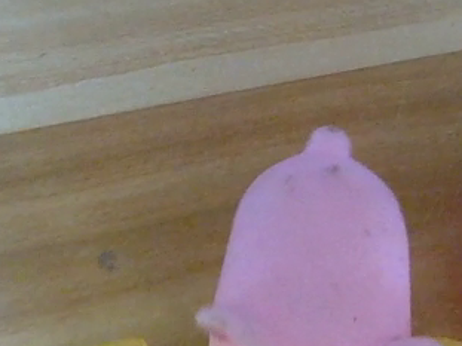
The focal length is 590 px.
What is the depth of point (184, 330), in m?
0.10
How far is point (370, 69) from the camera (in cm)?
12.9
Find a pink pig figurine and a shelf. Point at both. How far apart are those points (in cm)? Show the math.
Pink pig figurine: pixel (314, 287), depth: about 7.9 cm
Shelf: pixel (18, 242), depth: about 10.8 cm
Offset in the image plane: about 5.2 cm
Depth offset = 10.8 - 7.9 = 2.9 cm
Total distance = sqrt(offset in the image plane^2 + depth offset^2) = sqrt(5.2^2 + 2.9^2) = 6.0 cm
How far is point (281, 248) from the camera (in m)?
0.08
